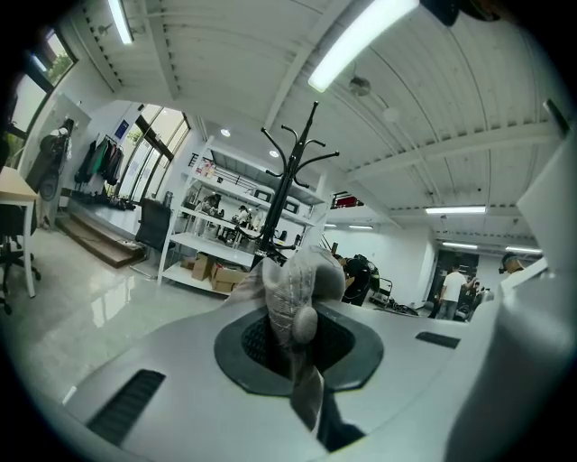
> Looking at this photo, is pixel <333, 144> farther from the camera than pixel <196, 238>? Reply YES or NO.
YES
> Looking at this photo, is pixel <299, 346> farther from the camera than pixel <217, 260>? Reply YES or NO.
NO
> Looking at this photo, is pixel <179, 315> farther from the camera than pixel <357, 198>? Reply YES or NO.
NO
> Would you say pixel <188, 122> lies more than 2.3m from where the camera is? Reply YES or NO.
YES
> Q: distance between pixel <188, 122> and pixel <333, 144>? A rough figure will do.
roughly 5.9m
